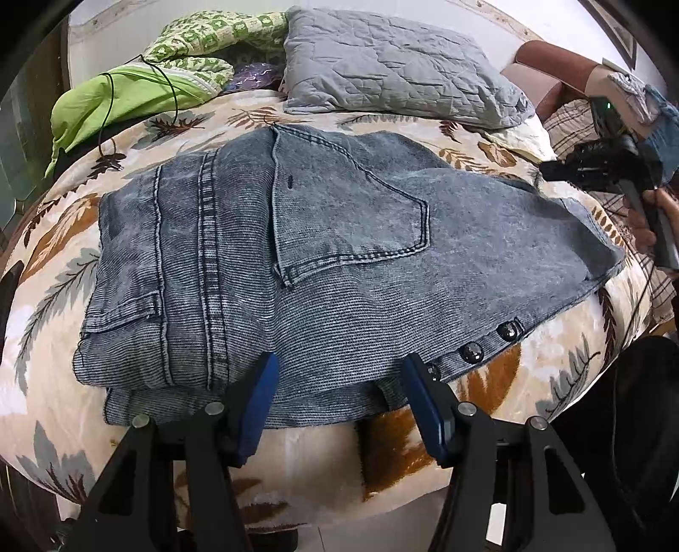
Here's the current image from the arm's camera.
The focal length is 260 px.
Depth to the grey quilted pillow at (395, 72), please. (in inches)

Depth: 15.3 inches.

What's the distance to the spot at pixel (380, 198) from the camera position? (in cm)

19.2 centimeters, roughly.

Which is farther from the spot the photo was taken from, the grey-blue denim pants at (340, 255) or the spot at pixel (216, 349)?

The grey-blue denim pants at (340, 255) is further away.

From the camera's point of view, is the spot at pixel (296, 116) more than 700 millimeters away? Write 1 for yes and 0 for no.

0

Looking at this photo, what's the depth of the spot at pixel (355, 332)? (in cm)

Roughly 12.5 centimeters from the viewpoint.

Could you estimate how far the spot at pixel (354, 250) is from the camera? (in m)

Estimated at 0.149 meters.

